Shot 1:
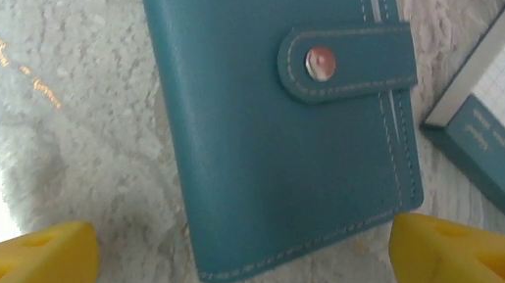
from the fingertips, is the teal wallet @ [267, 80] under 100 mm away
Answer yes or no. yes
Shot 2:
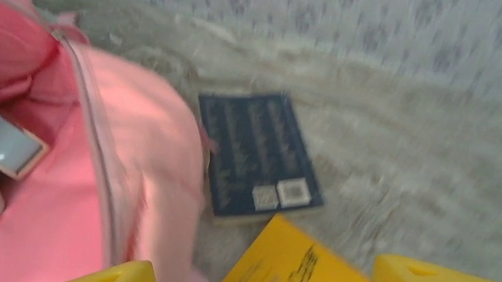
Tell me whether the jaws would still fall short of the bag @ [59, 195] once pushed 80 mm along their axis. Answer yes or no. yes
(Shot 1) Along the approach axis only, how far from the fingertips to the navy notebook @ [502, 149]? approximately 39 mm
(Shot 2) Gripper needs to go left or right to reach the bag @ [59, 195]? left
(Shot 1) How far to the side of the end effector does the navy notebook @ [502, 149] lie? right 89 mm
